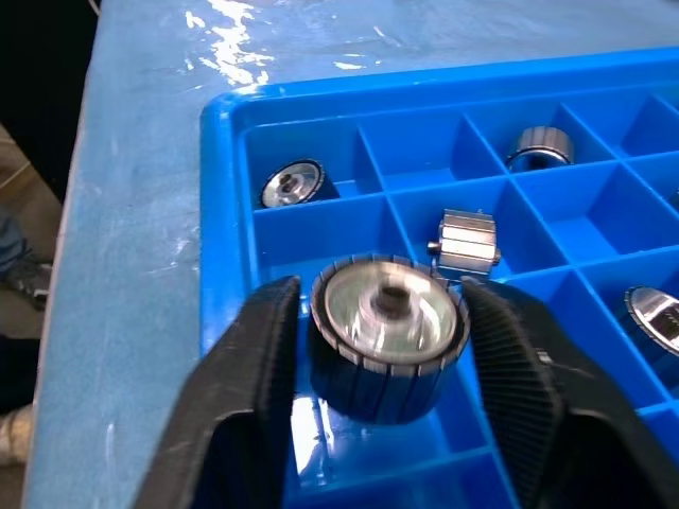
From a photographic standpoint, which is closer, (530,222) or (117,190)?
(530,222)

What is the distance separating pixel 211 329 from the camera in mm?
116

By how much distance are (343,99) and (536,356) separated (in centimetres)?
14.9

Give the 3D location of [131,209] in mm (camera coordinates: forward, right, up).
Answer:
(221, -107, 26)

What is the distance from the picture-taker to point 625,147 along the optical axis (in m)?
0.231

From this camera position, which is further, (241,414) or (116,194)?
(116,194)

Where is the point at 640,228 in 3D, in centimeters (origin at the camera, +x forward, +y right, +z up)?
(18.4, 13.6, 1.4)

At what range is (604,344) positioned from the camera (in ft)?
0.471

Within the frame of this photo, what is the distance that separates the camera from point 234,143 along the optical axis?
0.576 feet

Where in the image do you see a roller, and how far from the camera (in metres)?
[386, 334], 0.092 metres

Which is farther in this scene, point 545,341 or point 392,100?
point 392,100

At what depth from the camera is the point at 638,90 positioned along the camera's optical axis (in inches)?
8.43

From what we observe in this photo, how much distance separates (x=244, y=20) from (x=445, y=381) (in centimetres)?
39.8

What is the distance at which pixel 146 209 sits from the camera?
22.1 centimetres

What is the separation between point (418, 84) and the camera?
18.9 centimetres

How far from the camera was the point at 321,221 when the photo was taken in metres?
0.172

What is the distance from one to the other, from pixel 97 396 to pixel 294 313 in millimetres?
109

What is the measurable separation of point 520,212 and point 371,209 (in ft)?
0.208
